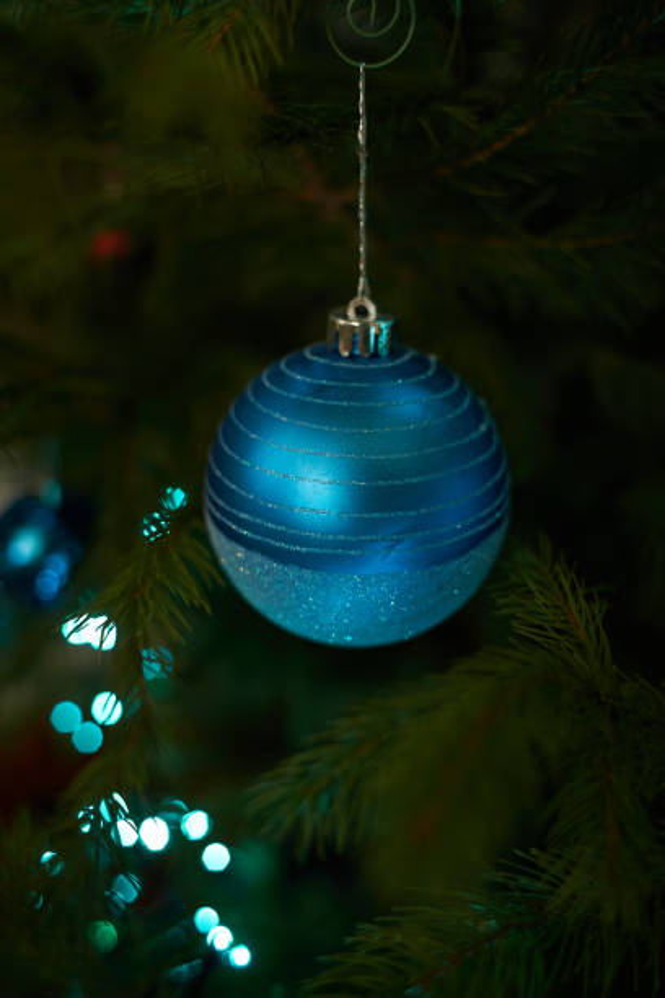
Tell me the distance from the camera to the blue christmas ball ornament at pixel [356, 488]. A rough figure will do.
Answer:
284 millimetres.
Tell me the distance from the camera to the silver ornament cap. A rough figure will do.
Answer:
304 millimetres.
Tell me the distance from the camera to the surface at [22, 82]. A rough figure will do.
Answer:
352 millimetres.
Tell me the distance from the camera to the surface at [393, 578]. A rough figure will do.
Answer:
291 millimetres.
Tell me the distance from the camera to the surface at [369, 613]. A rough figure will do.
Answer:
301 millimetres.
Tell me the distance from the camera to the surface at [189, 230]. A rough figure will do.
Answer:
404 millimetres.
